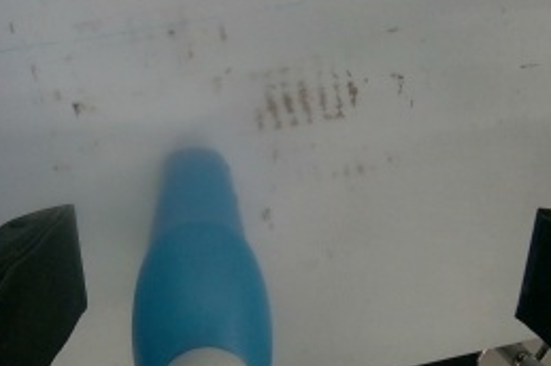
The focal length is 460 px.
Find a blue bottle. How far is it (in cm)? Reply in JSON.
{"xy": [201, 301], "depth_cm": 16.5}
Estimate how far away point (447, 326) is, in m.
0.386
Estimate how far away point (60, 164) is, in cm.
30.2
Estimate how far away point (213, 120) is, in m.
0.308
